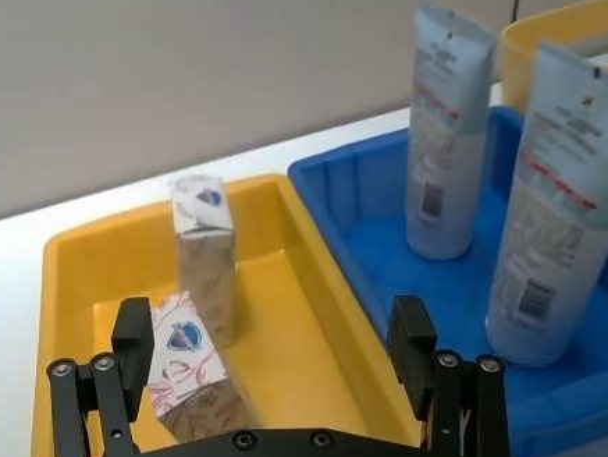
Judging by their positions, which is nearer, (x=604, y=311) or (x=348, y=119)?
(x=604, y=311)

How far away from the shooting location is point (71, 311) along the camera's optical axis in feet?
1.223

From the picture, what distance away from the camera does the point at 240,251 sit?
44.2cm

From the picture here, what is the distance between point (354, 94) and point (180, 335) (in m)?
0.393

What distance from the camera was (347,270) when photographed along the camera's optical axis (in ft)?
1.077

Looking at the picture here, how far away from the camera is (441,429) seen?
13.6cm

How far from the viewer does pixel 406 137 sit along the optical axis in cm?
43.9

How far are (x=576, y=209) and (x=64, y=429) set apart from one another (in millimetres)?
236

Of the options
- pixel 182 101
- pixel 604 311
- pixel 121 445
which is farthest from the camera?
pixel 182 101

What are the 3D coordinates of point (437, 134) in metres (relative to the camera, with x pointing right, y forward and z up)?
(0.082, 0.354, 0.058)

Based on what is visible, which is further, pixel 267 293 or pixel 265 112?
pixel 265 112

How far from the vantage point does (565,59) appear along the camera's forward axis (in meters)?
0.249

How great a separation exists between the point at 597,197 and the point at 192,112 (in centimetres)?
36.3

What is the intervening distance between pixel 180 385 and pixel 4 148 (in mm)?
360

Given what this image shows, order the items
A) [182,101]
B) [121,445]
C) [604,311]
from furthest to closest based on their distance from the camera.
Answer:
[182,101] > [604,311] > [121,445]

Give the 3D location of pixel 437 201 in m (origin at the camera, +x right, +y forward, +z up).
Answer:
(0.091, 0.390, 0.018)

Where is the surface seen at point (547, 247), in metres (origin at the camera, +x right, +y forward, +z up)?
(0.123, 0.289, -0.010)

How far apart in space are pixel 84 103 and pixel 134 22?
8.7cm

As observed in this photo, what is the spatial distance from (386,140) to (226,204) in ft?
0.654

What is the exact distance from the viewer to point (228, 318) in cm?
30.2

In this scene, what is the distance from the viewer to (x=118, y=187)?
0.550 metres

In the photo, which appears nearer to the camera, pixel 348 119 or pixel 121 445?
pixel 121 445

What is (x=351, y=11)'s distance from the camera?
0.508 meters
